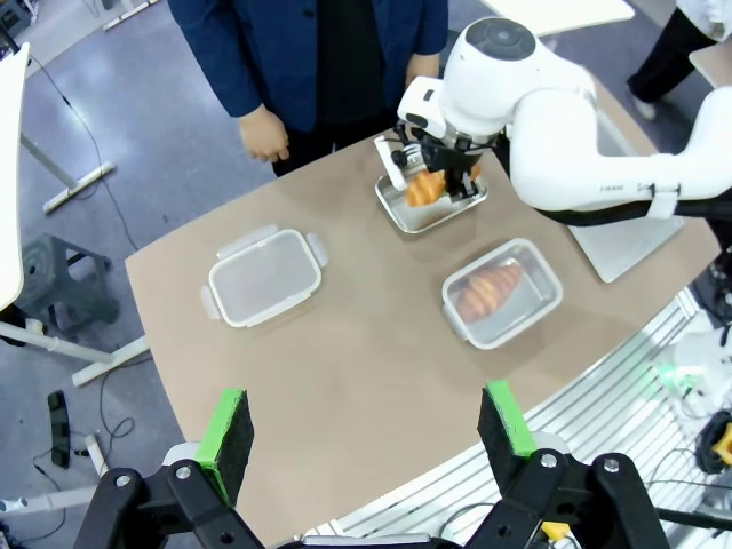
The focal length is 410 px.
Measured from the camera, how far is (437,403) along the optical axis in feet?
2.13

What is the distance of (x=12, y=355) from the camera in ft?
5.08

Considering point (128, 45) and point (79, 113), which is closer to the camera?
point (79, 113)

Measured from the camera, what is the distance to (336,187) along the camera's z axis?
0.77m

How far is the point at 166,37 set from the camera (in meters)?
2.17

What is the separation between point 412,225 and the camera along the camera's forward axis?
747mm

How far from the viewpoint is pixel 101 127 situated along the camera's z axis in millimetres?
1935

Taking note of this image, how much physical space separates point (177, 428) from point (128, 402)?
0.26 meters

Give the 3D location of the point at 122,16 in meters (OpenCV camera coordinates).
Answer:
(-1.820, -1.980, 2.272)

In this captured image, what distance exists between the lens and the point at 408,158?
538 millimetres

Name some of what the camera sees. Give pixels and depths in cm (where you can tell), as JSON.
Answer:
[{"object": "loose clear lid", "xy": [264, 278]}, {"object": "tan table", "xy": [344, 356], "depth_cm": 67.6}]

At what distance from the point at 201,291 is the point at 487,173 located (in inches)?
23.22

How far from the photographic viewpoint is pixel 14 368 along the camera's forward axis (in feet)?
5.02

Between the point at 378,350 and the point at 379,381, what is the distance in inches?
2.02

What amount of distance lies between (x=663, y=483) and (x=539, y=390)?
0.49 m

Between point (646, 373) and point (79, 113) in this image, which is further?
point (79, 113)

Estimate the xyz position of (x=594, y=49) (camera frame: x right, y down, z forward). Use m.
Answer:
(1.479, -1.495, 2.105)

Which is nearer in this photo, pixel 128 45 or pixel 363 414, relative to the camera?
pixel 363 414
